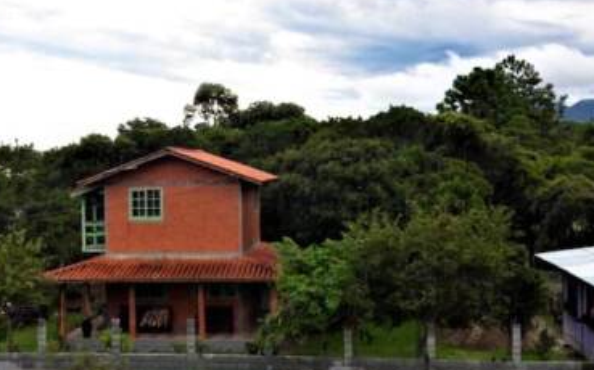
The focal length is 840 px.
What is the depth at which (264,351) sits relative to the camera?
737 inches

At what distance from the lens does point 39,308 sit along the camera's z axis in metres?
25.2

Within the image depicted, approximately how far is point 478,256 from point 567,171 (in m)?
27.0

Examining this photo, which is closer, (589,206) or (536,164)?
(589,206)

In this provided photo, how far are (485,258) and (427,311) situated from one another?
1.71 m

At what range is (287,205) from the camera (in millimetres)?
33717

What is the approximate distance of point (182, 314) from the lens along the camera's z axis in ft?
83.8

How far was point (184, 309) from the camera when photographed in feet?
83.8

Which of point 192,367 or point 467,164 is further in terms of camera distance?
point 467,164

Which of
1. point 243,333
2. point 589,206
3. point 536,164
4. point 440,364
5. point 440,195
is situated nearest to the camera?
point 440,364

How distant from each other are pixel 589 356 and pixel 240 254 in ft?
33.3

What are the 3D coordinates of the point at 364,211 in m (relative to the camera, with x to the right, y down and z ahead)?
(2.52, 1.01, 31.97)

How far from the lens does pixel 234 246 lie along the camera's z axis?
84.2 ft

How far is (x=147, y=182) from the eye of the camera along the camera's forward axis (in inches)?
1015

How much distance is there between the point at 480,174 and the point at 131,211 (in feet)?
60.1

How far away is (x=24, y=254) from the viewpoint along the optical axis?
21072 mm

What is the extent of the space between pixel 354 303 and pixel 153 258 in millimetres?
9663

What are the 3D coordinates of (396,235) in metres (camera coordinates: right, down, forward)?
(2.15, 1.11, 18.48)

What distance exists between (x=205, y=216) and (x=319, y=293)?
8556 millimetres

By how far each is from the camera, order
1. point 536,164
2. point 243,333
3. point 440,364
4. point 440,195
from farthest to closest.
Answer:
point 536,164 > point 440,195 > point 243,333 > point 440,364

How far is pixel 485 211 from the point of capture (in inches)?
807

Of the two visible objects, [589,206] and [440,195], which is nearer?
[440,195]

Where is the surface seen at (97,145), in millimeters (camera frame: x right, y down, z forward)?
(-10336, -2052, 42654)
